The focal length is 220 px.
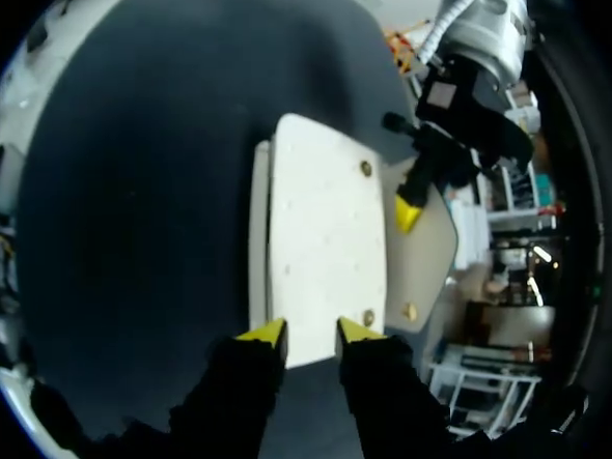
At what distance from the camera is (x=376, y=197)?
212mm

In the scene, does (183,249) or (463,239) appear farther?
(463,239)

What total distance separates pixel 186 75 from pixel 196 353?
0.869ft

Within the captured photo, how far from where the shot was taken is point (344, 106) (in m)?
0.302

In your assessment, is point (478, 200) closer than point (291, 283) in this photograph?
No

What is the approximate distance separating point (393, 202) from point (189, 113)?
0.764ft

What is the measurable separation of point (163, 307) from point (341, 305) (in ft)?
0.484

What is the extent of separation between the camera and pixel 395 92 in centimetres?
44.6

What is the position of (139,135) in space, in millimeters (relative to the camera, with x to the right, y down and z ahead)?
(-141, -81, 134)

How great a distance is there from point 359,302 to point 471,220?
163.4cm

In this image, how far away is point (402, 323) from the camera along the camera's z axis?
0.210 metres

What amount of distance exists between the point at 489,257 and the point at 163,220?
4.118 m

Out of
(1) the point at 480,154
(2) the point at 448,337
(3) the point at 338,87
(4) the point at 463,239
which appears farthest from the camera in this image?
(2) the point at 448,337

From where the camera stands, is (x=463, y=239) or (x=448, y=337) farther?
(x=448, y=337)

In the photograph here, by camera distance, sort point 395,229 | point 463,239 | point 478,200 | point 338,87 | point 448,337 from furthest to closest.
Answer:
point 448,337, point 478,200, point 463,239, point 338,87, point 395,229

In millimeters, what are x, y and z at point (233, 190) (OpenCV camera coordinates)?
(-65, -36, 190)

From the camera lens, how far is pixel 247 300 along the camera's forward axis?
0.619 feet

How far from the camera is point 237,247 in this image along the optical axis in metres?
0.188

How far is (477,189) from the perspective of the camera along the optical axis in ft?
6.608

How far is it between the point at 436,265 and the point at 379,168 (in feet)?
0.386

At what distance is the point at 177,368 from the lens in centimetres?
13.8

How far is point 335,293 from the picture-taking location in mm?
171

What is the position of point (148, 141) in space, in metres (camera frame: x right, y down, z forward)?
(-0.132, -0.075, 0.140)
